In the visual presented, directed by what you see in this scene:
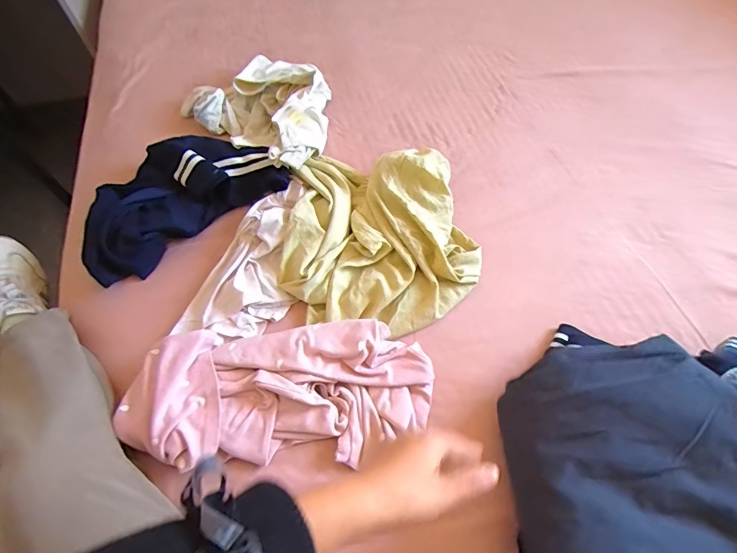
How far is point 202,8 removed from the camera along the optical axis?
1.03m

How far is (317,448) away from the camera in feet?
1.66

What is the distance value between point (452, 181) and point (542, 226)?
0.575 feet

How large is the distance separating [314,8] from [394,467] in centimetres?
117.5

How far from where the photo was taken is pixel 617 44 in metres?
0.94

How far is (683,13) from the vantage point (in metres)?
1.13

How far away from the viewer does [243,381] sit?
0.52 metres

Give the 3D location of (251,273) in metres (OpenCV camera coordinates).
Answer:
(-0.178, -0.005, 0.601)

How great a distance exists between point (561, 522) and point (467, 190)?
1.700 feet

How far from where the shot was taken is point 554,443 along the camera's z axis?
16.08 inches

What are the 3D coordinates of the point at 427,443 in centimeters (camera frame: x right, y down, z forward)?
(5.1, 14.5, 34.4)

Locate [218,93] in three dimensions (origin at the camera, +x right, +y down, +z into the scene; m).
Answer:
(-0.297, -0.361, 0.785)

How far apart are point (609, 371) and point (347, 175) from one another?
0.51 m

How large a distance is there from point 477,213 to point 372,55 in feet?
1.76

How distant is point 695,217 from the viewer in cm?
69.3

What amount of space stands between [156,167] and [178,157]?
0.167ft

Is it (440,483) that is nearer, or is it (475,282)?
(440,483)

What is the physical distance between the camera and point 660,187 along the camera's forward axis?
72.6 cm

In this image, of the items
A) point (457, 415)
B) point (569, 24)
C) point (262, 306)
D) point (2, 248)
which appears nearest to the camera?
point (457, 415)

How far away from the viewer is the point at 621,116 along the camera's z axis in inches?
31.53

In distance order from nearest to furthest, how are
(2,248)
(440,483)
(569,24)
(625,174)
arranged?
(440,483) < (2,248) < (625,174) < (569,24)

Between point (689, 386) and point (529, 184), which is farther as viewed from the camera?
point (529, 184)

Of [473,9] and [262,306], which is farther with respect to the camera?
[473,9]
